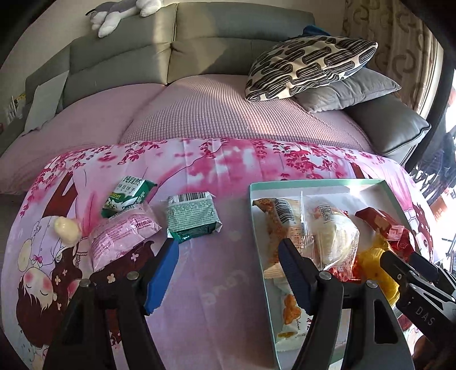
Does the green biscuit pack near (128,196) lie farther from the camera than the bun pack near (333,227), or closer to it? farther
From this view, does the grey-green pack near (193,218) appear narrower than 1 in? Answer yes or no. no
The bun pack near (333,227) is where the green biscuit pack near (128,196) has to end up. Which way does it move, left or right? right
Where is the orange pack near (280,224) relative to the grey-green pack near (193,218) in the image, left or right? right
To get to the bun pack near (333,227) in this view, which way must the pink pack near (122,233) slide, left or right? right
